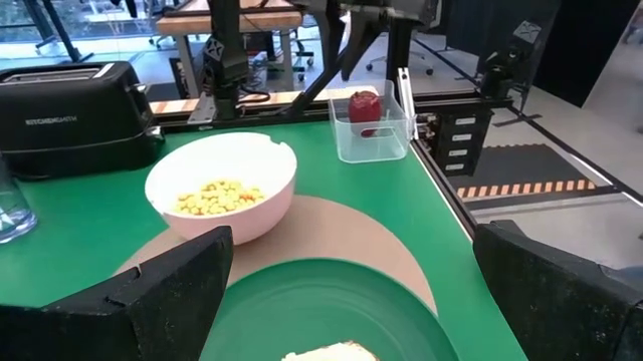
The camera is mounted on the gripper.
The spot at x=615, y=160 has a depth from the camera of 82.9 inches.
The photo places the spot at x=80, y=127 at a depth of 20.7 inches.
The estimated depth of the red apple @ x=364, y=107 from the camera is 23.5 inches.
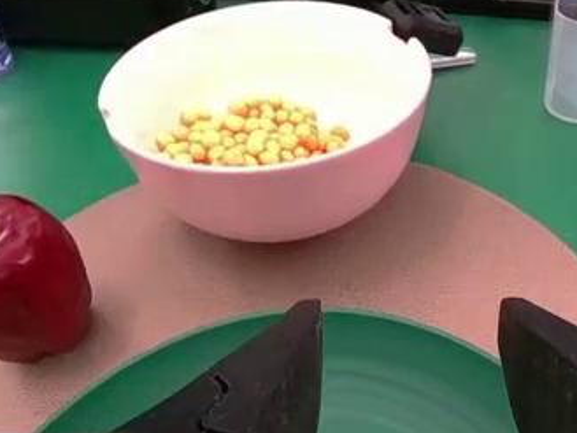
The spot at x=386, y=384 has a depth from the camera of 9.9 inches.
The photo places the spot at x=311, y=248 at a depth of 13.8 inches.
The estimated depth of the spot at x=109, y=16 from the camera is 21.6 inches.
